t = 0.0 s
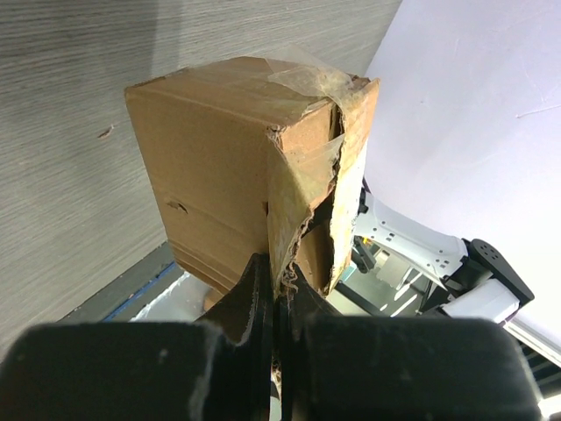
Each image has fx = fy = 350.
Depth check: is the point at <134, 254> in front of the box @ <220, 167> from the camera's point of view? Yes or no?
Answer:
No.
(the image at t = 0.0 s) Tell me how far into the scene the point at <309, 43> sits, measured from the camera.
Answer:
It's roughly 15.4 inches from the lens.
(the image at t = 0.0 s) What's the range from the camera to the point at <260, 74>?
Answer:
The depth is 6.4 inches.
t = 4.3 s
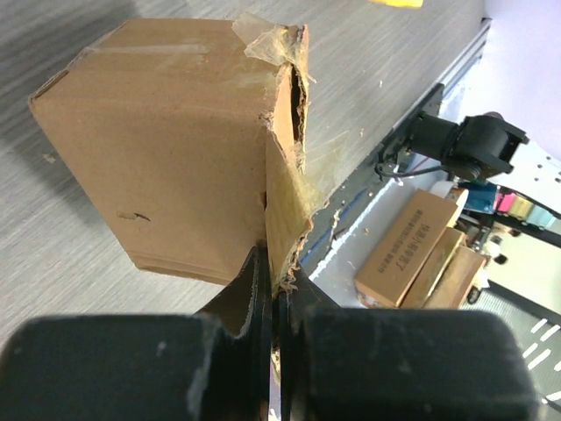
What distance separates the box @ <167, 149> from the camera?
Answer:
The depth is 4.9 inches.
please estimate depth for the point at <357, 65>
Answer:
I'd say 14.3 inches.
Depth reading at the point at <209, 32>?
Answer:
Its depth is about 5.8 inches.
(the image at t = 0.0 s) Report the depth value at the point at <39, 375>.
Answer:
Its depth is about 1.2 inches.
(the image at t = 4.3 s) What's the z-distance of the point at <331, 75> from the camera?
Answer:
Approximately 13.2 inches.
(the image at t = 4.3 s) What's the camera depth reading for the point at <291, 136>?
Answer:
It's 5.0 inches away.
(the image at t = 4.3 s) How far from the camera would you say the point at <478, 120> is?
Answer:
The depth is 18.6 inches.
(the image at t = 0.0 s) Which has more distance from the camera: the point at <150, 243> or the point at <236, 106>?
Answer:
The point at <150, 243> is the farther one.
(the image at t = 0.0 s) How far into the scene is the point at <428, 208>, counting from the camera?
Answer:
Somewhere near 33.5 inches.
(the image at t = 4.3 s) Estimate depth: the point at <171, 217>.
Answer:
Its depth is about 6.1 inches.
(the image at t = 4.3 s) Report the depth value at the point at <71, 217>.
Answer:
I'd estimate 7.8 inches.
